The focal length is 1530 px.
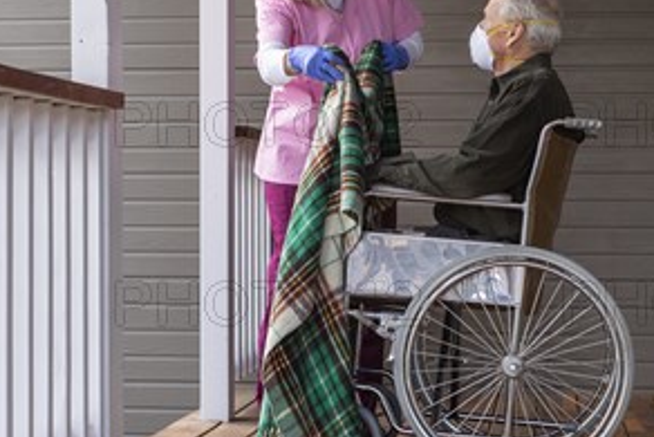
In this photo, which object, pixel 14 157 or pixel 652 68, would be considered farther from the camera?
pixel 652 68

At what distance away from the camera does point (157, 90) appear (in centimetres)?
632

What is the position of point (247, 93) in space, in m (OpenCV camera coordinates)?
(-0.32, -0.51, 6.17)

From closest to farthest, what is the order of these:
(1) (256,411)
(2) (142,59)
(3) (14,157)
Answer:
(3) (14,157) → (1) (256,411) → (2) (142,59)

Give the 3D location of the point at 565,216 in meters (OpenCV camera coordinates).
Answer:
(0.94, -0.01, 6.02)

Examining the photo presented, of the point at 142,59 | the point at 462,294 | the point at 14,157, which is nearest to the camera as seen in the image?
the point at 14,157

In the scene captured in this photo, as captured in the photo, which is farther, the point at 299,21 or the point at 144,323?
the point at 144,323

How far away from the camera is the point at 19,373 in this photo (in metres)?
3.13

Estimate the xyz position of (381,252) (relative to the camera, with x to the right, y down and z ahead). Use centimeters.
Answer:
(14, 8, 385)

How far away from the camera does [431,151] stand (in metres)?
6.06

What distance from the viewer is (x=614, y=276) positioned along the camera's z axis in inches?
237

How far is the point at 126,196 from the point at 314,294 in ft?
8.71

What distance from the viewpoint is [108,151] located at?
3.62 meters

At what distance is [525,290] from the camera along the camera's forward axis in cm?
374

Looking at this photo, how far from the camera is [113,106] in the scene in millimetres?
3587

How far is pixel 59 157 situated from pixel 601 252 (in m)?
3.16

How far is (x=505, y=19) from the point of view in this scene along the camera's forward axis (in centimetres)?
399

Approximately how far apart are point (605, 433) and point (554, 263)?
0.44 metres

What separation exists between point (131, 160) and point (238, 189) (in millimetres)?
1054

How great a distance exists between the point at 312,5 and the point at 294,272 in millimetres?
865

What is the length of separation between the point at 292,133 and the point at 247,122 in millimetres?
1888

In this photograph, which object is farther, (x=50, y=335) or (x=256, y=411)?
(x=256, y=411)

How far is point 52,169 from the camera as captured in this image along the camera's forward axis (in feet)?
10.6
